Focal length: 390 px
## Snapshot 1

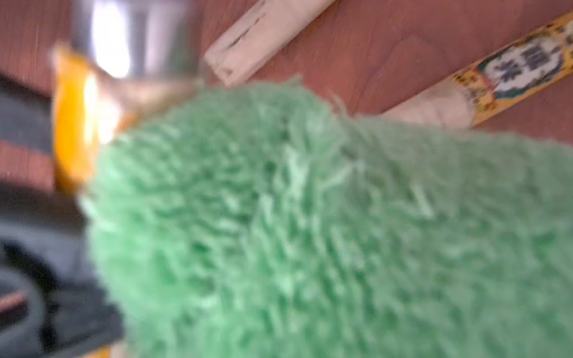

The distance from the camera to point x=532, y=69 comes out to 17.4cm.
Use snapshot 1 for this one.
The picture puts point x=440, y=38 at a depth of 19.3cm.
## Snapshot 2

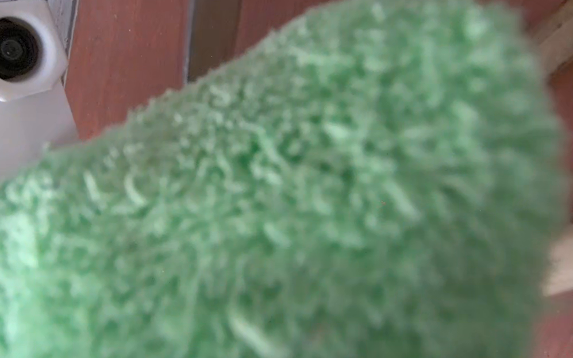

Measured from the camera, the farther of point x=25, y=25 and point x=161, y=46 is point x=161, y=46.
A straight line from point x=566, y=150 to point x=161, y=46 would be 36.1cm long.
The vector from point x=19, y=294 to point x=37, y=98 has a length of 13.1cm.
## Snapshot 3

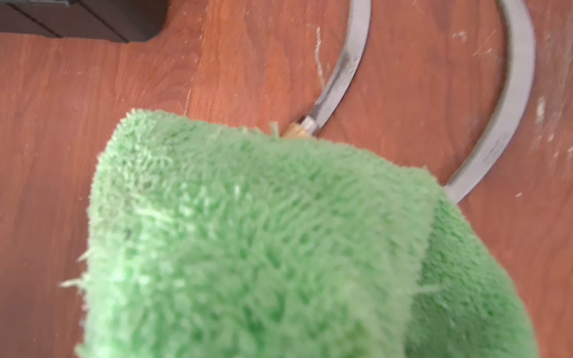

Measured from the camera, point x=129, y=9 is 26.1cm away.
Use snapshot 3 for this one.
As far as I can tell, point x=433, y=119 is 27.9cm from the camera.
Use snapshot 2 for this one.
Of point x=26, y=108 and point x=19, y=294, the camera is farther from point x=26, y=108.
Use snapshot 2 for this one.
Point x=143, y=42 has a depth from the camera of 42.8cm.
